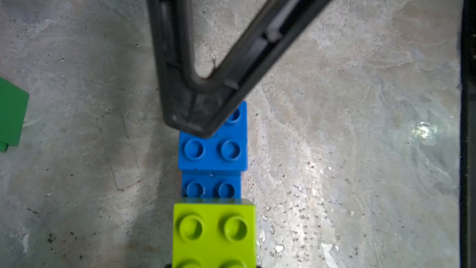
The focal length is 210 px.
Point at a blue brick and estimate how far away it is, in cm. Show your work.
Position in the image: (209, 186)
Edges: (182, 185), (241, 185)
Size in the image = 241 - 182 = 59 px
True size ≈ 2.8 cm
Depth = focal length * true size / size in the image = 210 * 2.8 / 59 = 10.0 cm
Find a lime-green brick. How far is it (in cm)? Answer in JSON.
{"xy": [213, 239], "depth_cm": 7.9}
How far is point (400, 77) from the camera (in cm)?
16.3
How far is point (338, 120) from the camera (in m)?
0.157
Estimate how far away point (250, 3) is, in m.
0.179
